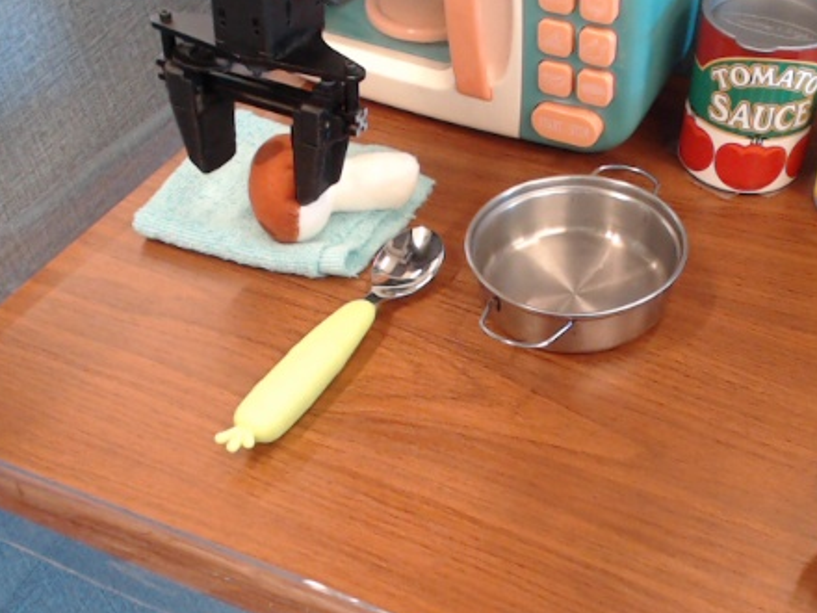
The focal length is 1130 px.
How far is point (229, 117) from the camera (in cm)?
53.2
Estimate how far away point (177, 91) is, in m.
0.50
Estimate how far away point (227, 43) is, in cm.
48.0
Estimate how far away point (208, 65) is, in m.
0.51
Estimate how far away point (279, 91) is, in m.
0.49
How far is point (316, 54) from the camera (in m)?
0.48
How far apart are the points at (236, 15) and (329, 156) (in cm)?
7.4
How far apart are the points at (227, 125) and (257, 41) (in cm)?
6.9
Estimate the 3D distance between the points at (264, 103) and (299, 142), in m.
0.03
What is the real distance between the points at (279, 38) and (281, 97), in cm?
2.6
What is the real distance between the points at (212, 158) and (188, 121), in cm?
2.4
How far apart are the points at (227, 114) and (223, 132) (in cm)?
0.9
